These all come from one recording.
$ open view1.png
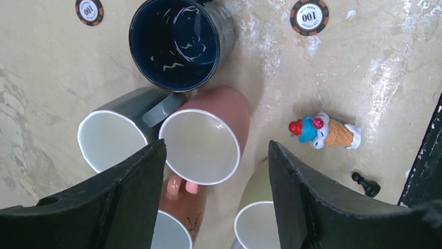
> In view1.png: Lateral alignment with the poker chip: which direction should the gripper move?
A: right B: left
A
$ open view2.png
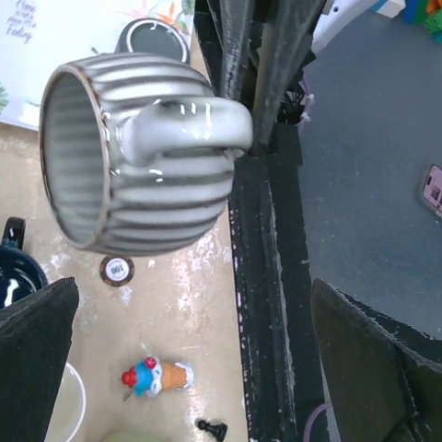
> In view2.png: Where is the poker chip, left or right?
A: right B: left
B
